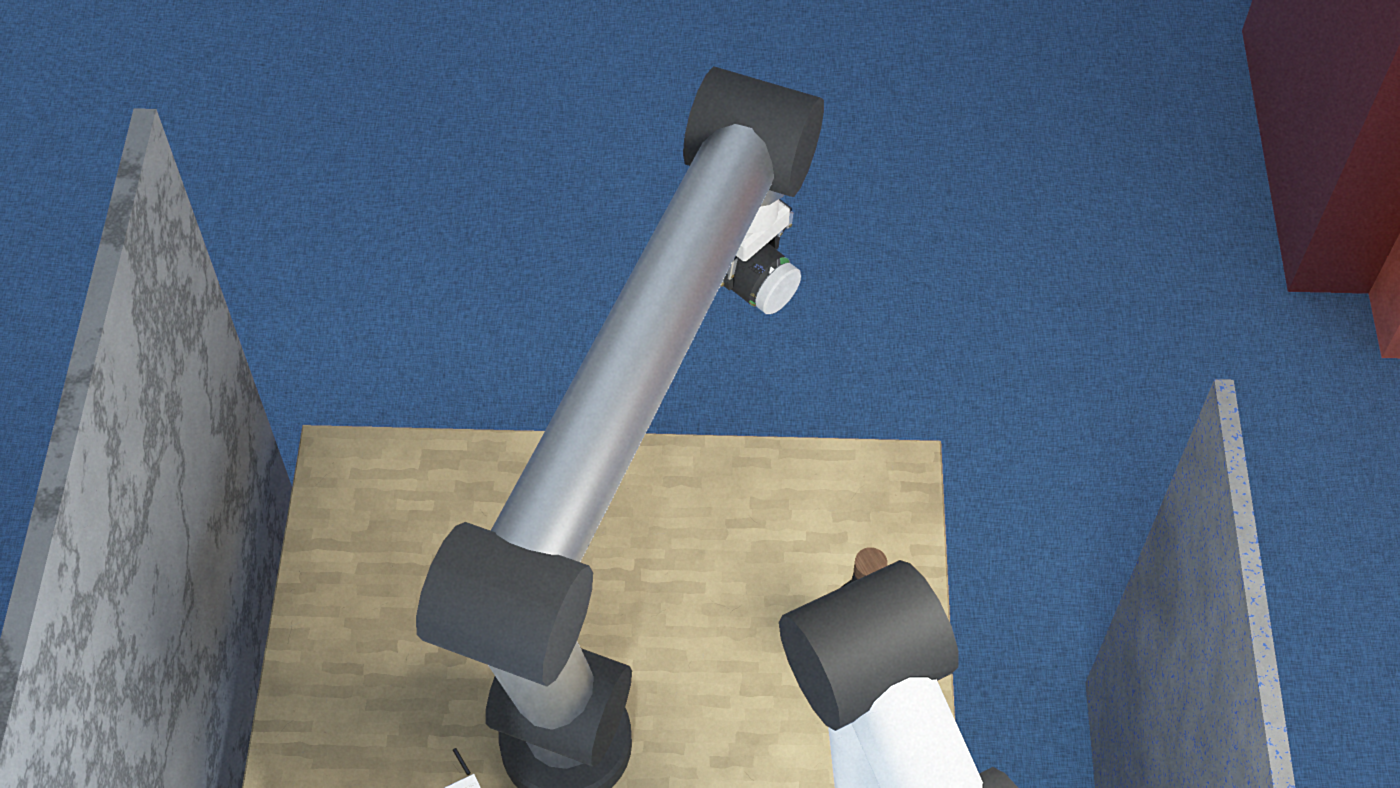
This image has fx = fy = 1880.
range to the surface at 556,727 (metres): 1.72
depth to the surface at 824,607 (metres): 1.41
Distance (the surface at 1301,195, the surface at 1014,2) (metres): 0.67
